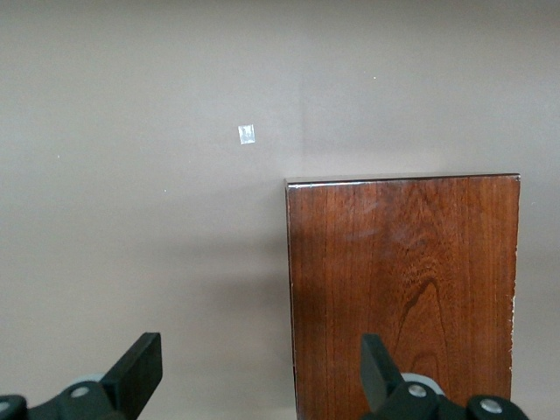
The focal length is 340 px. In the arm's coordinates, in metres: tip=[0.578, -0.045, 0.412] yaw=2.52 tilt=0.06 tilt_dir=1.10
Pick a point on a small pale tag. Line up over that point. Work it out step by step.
Small pale tag: at (248, 133)
Going straight down, the gripper lands at: (274, 213)
Offset right in the image ≈ -0.040 m
Offset up in the image ≈ 0.135 m
Image right, in the arm's axes = (cos(yaw), sin(yaw)) = (cos(2.52), sin(2.52)) = (-0.813, 0.582)
Image up, in the arm's axes = (-sin(yaw), cos(yaw)) = (-0.582, -0.813)
Move = offset right · image right + offset up · image up = -0.040 · (-0.813, 0.582) + 0.135 · (-0.582, -0.813) = (-0.046, -0.133) m
Target = tip + move = (0.578, -0.045) + (-0.046, -0.133) = (0.532, -0.178) m
Length of the move = √((-0.046)² + (-0.133)²) = 0.141 m
Already lined up (within 0.02 m)? 0.141 ≥ 0.02, so no
